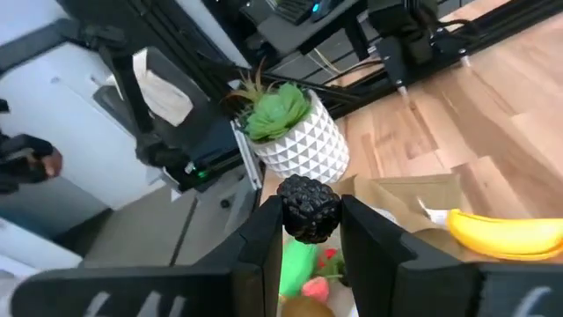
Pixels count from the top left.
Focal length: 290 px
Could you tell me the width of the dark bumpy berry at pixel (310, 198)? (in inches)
approximately 1.0 in
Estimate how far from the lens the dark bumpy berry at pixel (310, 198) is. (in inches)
approximately 4.1 in
